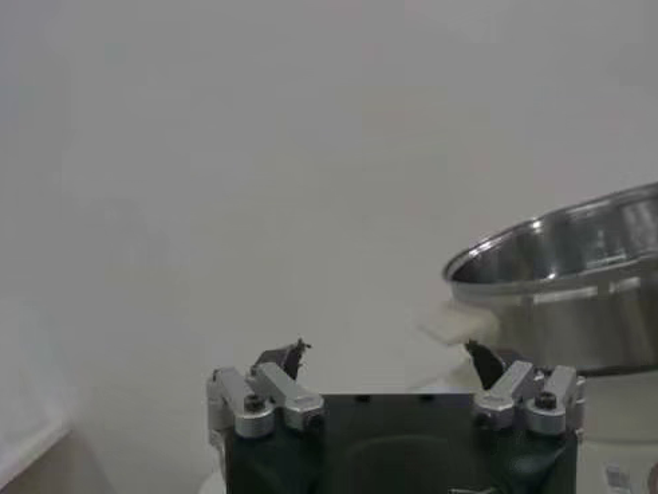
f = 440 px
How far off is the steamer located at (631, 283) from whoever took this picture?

25.9 cm

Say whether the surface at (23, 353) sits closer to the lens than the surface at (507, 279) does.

no

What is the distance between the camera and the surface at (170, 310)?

62.5 cm

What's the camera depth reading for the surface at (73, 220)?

59.7 cm

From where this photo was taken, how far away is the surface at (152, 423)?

64.7 cm

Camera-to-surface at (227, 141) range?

58.5 cm

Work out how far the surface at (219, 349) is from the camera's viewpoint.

64.7 cm

